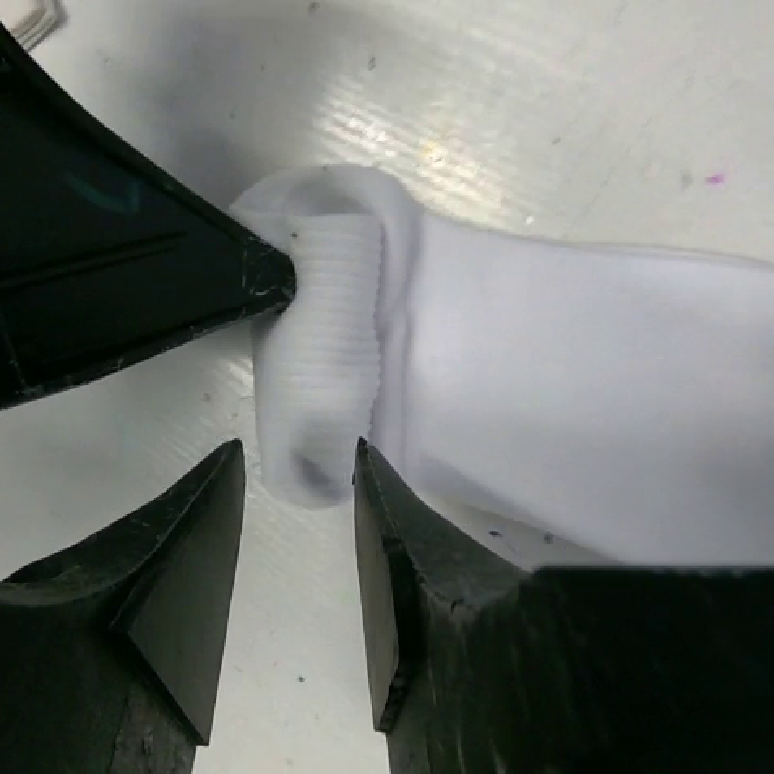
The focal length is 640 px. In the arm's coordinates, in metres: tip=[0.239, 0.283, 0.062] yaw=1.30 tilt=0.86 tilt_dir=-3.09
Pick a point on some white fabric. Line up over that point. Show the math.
White fabric: pixel (622, 399)
Where the gripper would land: (339, 440)
Offset right in the image ≈ 0.073 m
Offset up in the image ≈ 0.011 m
Image right, in the arm's axes = (cos(yaw), sin(yaw)) = (cos(1.30), sin(1.30)) = (0.267, 0.964)
Image up, in the arm's axes = (-sin(yaw), cos(yaw)) = (-0.964, 0.267)
Move = offset right × image right + offset up × image up = 0.073 × (0.267, 0.964) + 0.011 × (-0.964, 0.267) = (0.009, 0.073) m
Target = tip + move = (0.239, 0.283) + (0.009, 0.073) = (0.248, 0.356) m
Distance to move = √(0.009² + 0.073²) = 0.074 m
Already lined up (within 0.02 m)? 0.074 ≥ 0.02, so no
